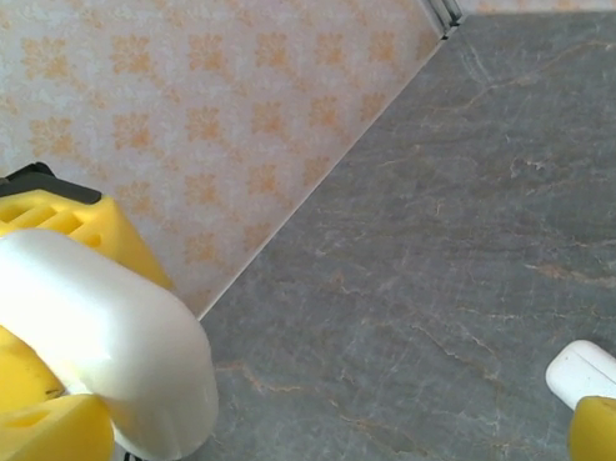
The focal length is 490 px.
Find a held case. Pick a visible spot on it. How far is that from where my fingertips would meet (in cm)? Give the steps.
Where the fingertips would meet: pixel (341, 419), depth ~ 9.3 cm
Held case: pixel (98, 340), depth ~ 8.4 cm
Forward = object depth - fingertip depth = 8.4 - 9.3 = -0.9 cm
Right of the fingertips ~ -4.2 cm
Down from the fingertips ~ -1.7 cm
Straight-line distance = sqrt(forward**2 + right**2 + down**2) = sqrt((-0.9)**2 + (-4.2)**2 + (-1.7)**2) = 4.6 cm
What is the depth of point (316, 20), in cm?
71.2
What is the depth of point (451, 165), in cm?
56.0
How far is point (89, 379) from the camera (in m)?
0.09
